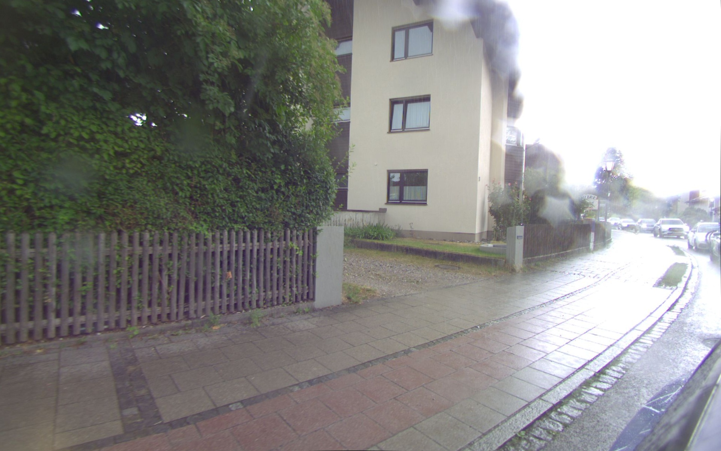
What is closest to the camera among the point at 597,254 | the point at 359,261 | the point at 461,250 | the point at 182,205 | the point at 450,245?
the point at 182,205

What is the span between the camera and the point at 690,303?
668cm

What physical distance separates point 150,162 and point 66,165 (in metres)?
0.74

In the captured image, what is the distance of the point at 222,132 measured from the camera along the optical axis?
499cm

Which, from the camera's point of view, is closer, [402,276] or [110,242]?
[110,242]

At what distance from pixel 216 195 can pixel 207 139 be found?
74cm

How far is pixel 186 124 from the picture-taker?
4.41 meters

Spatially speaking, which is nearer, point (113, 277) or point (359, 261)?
point (113, 277)

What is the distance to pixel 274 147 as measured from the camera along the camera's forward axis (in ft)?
16.9

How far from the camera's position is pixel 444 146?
14.8m

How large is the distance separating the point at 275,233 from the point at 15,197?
260 centimetres

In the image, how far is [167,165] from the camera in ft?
13.5

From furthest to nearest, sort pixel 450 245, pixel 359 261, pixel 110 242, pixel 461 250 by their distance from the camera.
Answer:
pixel 450 245 → pixel 461 250 → pixel 359 261 → pixel 110 242

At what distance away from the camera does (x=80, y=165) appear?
11.9ft

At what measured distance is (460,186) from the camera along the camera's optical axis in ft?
47.7

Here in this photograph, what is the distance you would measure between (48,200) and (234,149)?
1.98 meters

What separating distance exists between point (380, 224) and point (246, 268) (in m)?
10.2

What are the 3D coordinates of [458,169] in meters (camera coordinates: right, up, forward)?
(4.01, 1.95, 14.57)

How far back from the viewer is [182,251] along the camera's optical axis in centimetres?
425

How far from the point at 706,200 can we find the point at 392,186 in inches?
2910

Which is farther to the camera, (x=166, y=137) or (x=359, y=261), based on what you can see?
(x=359, y=261)

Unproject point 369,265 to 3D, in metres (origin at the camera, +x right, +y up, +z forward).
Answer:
(0.34, -1.07, 9.37)

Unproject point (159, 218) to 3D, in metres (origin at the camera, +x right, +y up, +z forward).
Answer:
(-2.18, 0.03, 4.14)
